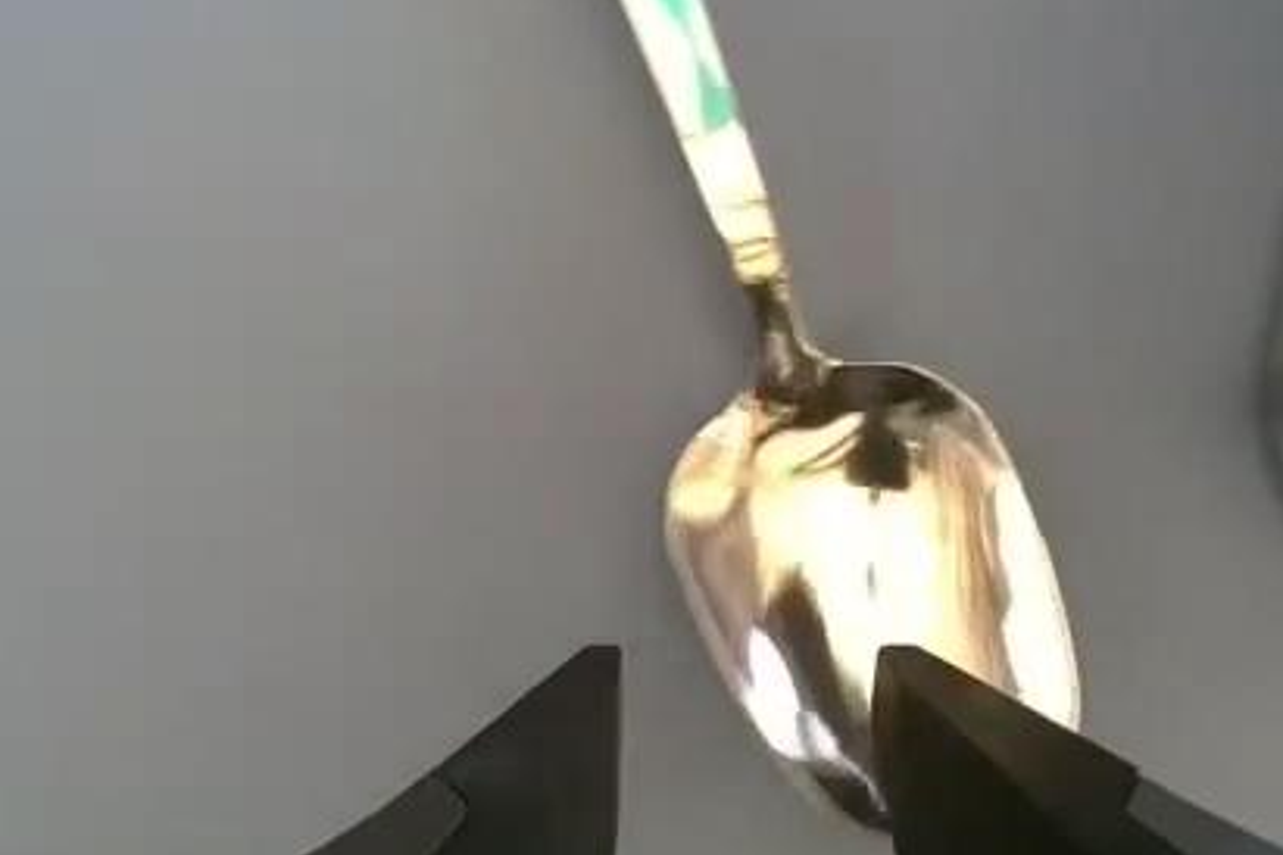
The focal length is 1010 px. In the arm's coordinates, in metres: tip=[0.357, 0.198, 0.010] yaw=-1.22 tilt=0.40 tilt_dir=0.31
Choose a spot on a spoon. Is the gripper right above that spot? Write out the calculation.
Spoon: pixel (853, 541)
Where the gripper would land: (741, 680)
Offset right in the picture ≈ 0.012 m
Offset up in the picture ≈ 0.016 m
Picture right, in the arm's axes = (cos(yaw), sin(yaw)) = (cos(-1.22), sin(-1.22)) = (0.344, -0.939)
Picture up, in the arm's axes = (-sin(yaw), cos(yaw)) = (0.939, 0.344)
Move = offset right × picture right + offset up × picture up = 0.012 × (0.344, -0.939) + 0.016 × (0.939, 0.344) = (0.019, -0.006) m
Target = tip + move = (0.357, 0.198) + (0.019, -0.006) = (0.376, 0.192) m
Length of the move = √(0.019² + (-0.006)²) = 0.01992 m
Lined up (within 0.02 m)? 0.01992 < 0.02, so yes
